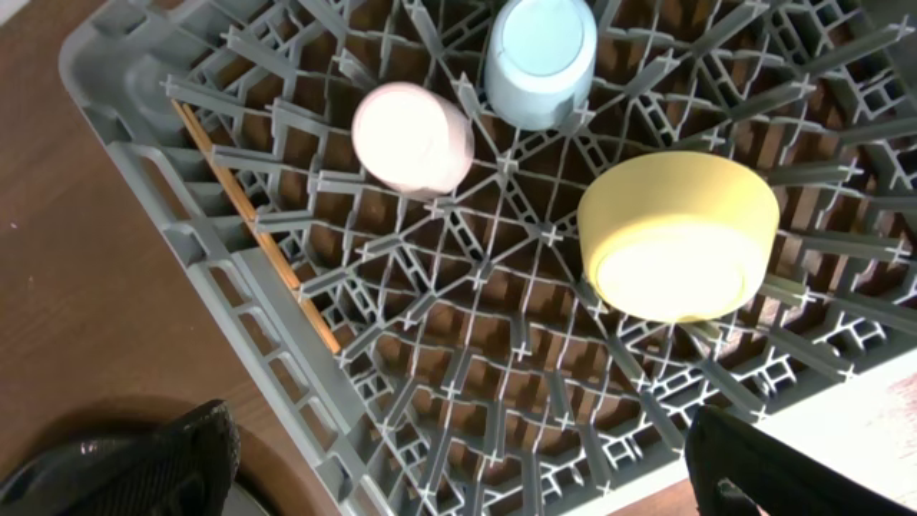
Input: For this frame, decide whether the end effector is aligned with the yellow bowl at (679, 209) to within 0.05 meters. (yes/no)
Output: no
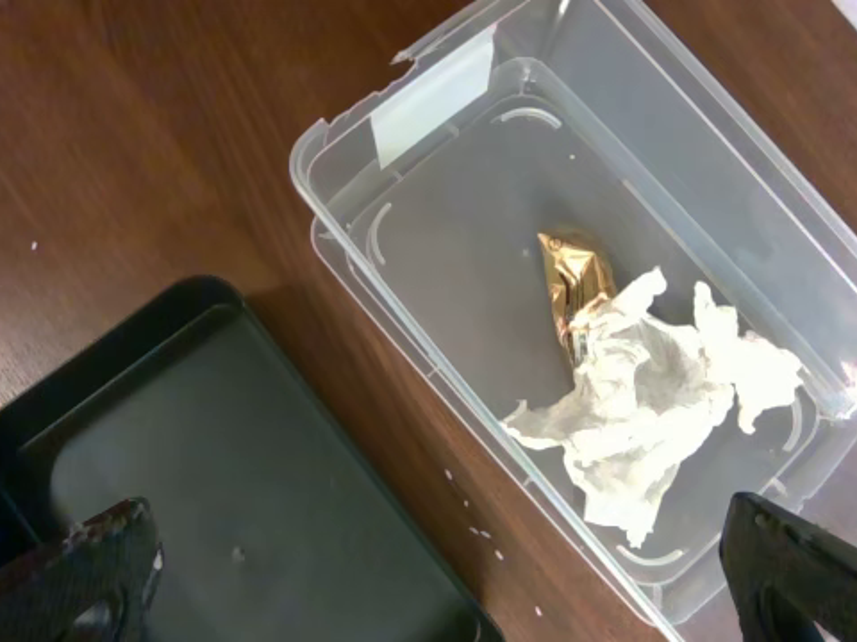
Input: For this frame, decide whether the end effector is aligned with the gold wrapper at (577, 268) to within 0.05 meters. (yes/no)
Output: no
